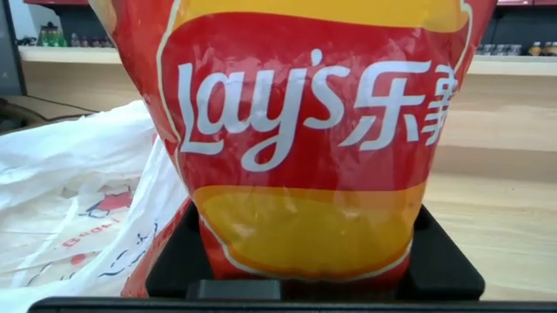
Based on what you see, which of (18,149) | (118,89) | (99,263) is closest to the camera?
(99,263)

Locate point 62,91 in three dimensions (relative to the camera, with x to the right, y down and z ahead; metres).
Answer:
(-0.443, -0.132, 0.582)

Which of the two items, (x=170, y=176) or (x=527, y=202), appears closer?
(x=170, y=176)

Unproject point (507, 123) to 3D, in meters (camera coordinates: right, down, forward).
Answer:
(0.377, -0.054, 0.465)

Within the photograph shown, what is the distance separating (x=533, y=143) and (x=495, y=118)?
0.262 ft

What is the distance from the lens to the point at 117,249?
8.24 inches

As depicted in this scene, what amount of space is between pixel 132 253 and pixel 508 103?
55.6 centimetres

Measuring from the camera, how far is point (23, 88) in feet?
1.682

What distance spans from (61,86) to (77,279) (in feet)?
1.794

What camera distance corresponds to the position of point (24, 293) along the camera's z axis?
235 millimetres

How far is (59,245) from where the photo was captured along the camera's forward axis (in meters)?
0.300

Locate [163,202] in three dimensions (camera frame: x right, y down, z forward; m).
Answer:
(-0.108, 0.044, 0.268)

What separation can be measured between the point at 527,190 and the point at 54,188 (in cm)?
69.1

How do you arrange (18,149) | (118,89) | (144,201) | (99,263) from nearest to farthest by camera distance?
(99,263)
(144,201)
(18,149)
(118,89)

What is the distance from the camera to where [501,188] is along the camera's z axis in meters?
0.454

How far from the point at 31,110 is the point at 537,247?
35.04 inches

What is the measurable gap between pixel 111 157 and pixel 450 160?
53.6 cm

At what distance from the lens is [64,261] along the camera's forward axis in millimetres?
279

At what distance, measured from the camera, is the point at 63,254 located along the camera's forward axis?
28.8 centimetres

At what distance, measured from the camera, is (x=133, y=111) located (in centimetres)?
36.0

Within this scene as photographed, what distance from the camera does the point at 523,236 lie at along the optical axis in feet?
1.138

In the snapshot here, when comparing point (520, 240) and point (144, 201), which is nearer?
point (144, 201)

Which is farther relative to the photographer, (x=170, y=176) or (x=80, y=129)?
(x=80, y=129)
